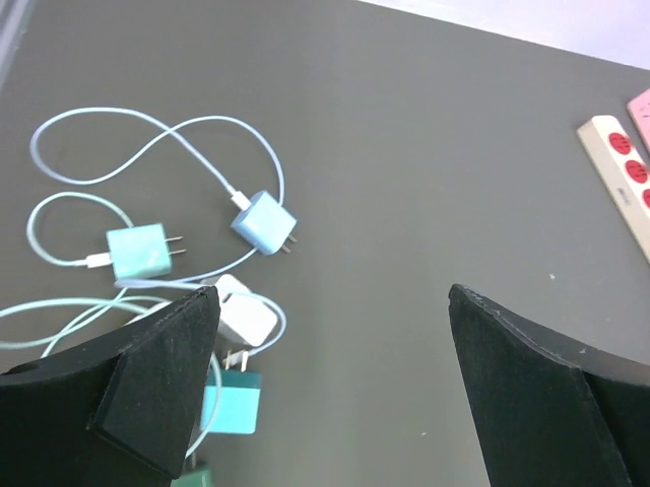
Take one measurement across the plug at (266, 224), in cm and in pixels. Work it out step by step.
Physical span ≈ 6.1 cm
Edge pixels: (233, 196), (286, 241)
Span in pixels = √((286 - 233)² + (241 - 196)²) = 70 px
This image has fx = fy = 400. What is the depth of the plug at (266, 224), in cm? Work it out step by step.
Distance from the camera = focal length · physical span / span in pixels = 400 · 6.1 / 70 = 34.9 cm
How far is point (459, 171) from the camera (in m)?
0.477
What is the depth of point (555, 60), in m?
0.624
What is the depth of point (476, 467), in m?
0.346
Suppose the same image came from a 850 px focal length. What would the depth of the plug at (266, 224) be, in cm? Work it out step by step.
Distance from the camera = focal length · physical span / span in pixels = 850 · 6.1 / 70 = 74.1 cm
